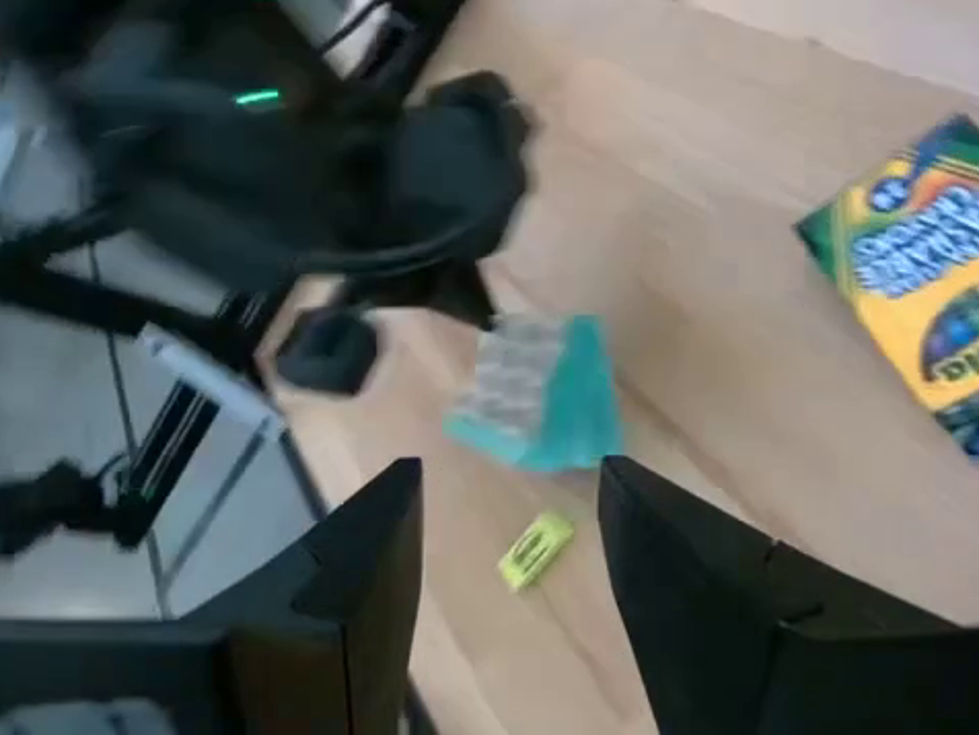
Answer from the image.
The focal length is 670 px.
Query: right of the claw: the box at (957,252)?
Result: yes
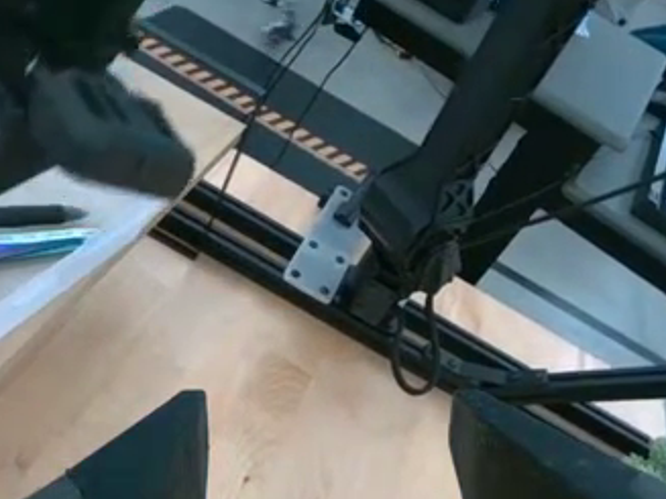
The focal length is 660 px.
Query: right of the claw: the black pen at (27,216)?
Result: no
